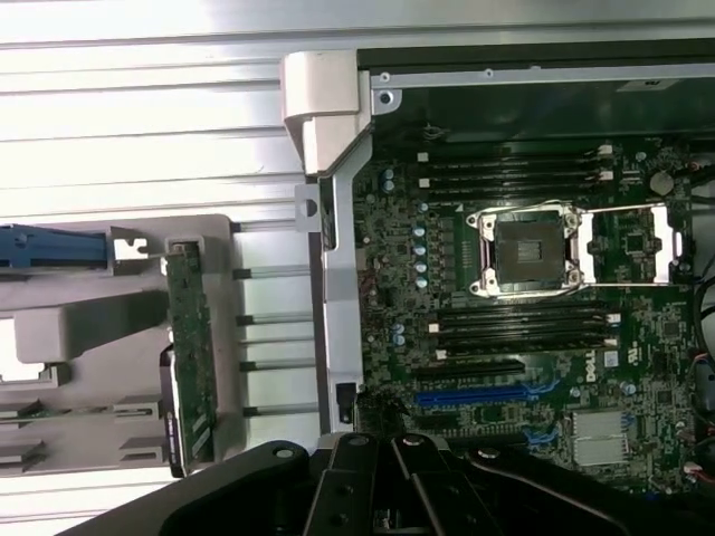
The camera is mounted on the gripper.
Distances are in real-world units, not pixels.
distance the point at (229, 94) to the point at (43, 222): 19 centimetres
distance camera to the point at (431, 77): 21 centimetres
depth to the point at (467, 59): 21 centimetres
range to the point at (229, 94): 37 centimetres
lens-to-point at (673, 182) distance: 36 centimetres
distance from camera to the point at (37, 201): 37 centimetres
the point at (212, 67) depth value: 37 centimetres
